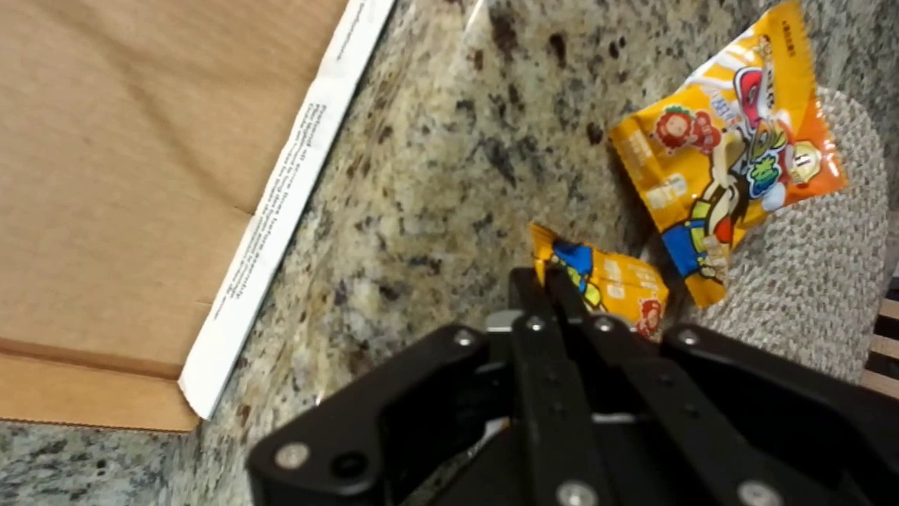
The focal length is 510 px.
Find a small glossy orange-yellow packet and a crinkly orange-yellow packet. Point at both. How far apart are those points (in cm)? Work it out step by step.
Small glossy orange-yellow packet: at (622, 289), depth ~ 18.2 cm
Crinkly orange-yellow packet: at (725, 148), depth ~ 19.9 cm
Gap in the image plane ~ 7.0 cm
Depth gap = 19.9 - 18.2 = 1.7 cm
Distance = sqrt(gap in the image plane**2 + depth gap**2) = sqrt(7.0**2 + 1.7**2) = 7.2 cm
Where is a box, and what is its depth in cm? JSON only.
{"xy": [154, 86], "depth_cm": 20.2}
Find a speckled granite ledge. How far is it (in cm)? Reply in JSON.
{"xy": [503, 79], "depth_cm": 16.0}
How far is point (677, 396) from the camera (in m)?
0.09
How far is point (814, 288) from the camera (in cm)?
33.6
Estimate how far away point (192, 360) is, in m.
0.22
